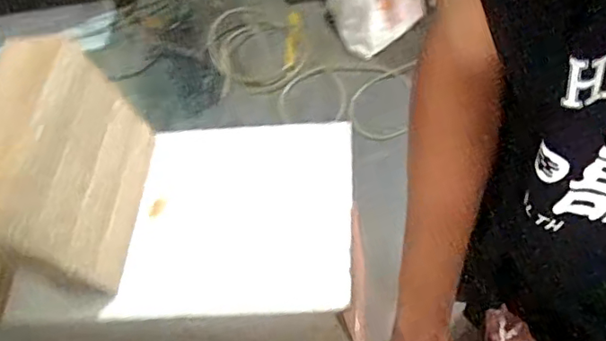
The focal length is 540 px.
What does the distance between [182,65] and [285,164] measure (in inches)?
47.98

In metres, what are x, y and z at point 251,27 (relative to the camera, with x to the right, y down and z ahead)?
(-0.200, -0.565, 2.126)

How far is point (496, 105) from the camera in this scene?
19.56 inches

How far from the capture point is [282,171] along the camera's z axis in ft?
3.267

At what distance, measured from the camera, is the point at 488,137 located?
1.668ft

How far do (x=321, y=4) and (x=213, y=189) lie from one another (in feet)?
4.176

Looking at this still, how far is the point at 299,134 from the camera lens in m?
1.013

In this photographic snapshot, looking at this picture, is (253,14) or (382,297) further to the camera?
(253,14)

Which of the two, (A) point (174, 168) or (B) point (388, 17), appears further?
(B) point (388, 17)

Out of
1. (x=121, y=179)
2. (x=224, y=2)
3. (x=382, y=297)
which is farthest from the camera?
(x=224, y=2)

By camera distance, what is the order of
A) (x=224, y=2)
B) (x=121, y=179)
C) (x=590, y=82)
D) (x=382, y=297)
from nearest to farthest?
(x=590, y=82) → (x=121, y=179) → (x=382, y=297) → (x=224, y=2)

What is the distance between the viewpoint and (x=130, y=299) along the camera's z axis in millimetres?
901

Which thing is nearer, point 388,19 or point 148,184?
point 148,184

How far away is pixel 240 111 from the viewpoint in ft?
6.462

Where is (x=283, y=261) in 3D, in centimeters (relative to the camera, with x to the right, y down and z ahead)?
(-3.2, 15.2, 91.6)

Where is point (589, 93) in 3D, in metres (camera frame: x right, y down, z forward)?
(0.163, -0.044, 0.293)

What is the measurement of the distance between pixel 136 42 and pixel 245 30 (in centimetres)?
48.5

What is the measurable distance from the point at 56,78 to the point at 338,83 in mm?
1214

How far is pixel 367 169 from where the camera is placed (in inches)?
69.33

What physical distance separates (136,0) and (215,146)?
4.823 ft

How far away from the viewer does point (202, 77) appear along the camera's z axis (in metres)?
2.033

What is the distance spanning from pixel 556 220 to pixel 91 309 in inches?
31.49

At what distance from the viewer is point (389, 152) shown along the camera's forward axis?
177.2 centimetres
